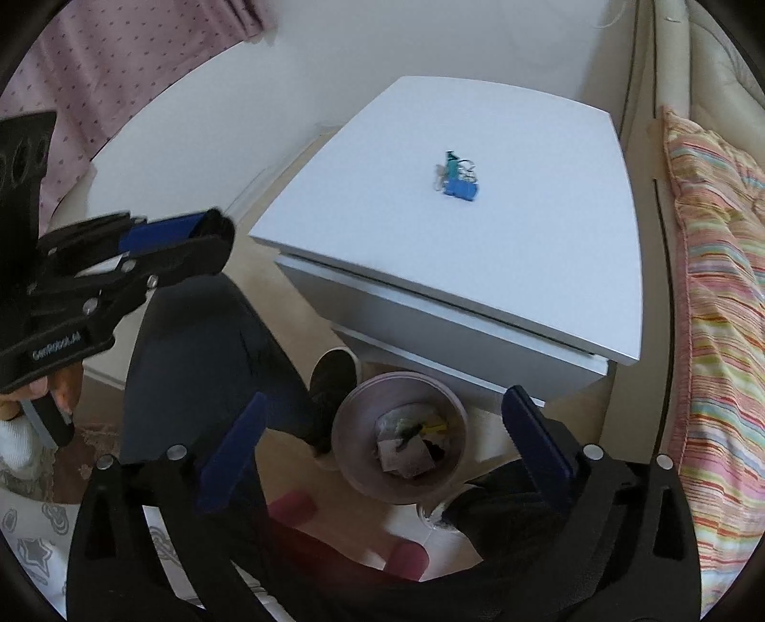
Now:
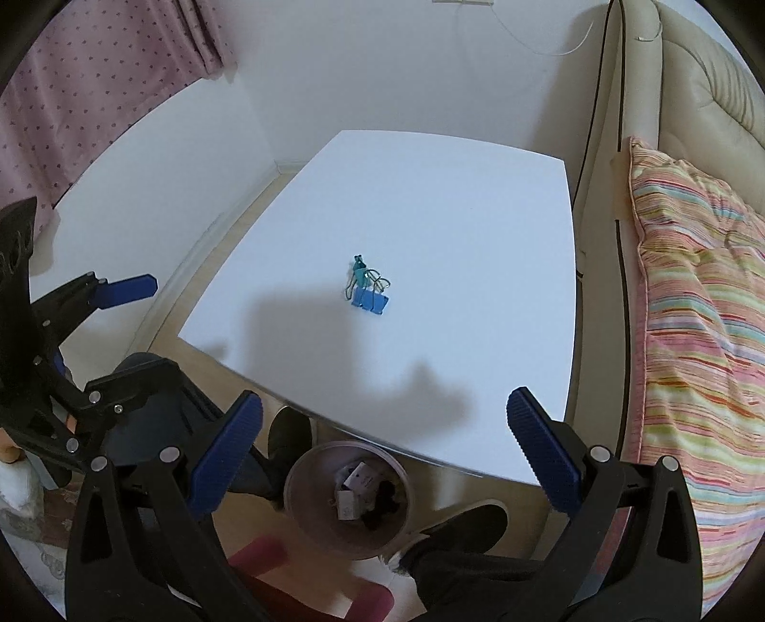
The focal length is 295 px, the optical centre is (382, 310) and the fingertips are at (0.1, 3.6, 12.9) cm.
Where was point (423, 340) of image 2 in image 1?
[515, 224]
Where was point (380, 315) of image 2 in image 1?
[472, 202]
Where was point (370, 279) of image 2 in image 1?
[463, 169]
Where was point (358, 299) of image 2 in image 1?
[450, 188]
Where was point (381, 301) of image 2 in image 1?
[472, 189]
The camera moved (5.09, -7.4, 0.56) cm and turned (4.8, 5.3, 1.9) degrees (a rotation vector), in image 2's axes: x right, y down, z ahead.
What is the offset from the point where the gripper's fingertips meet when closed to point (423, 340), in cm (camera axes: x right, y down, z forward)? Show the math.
Same point in image 1: (515, 224)
Lens distortion: too large to triangulate
Estimated depth ≈ 21.3 cm
Right of the camera = (x − centre x) × depth ÷ focal length = (423 − 382) × 21.3 ÷ 295 = 3.0 cm
Down from the camera = (y − centre y) × depth ÷ focal length = (340 − 310) × 21.3 ÷ 295 = 2.2 cm
Offset = (right, down, depth) − fingertips = (3.0, 2.2, 21.3) − (0.1, 3.6, 12.9) = (2.9, -1.4, 8.4) cm
If I closed now, would that point be between the fingertips? no
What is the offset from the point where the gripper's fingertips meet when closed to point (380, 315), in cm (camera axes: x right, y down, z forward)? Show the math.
Same point in image 1: (472, 202)
Lens distortion: too large to triangulate
Estimated depth ≈ 23.0 cm
Right of the camera = (x − centre x) × depth ÷ focal length = (380 − 382) × 23.0 ÷ 295 = -0.2 cm
Down from the camera = (y − centre y) × depth ÷ focal length = (315 − 310) × 23.0 ÷ 295 = 0.4 cm
Offset = (right, down, depth) − fingertips = (-0.2, 0.4, 23.0) − (0.1, 3.6, 12.9) = (-0.3, -3.2, 10.1) cm
If I closed now, would that point be between the fingertips? no
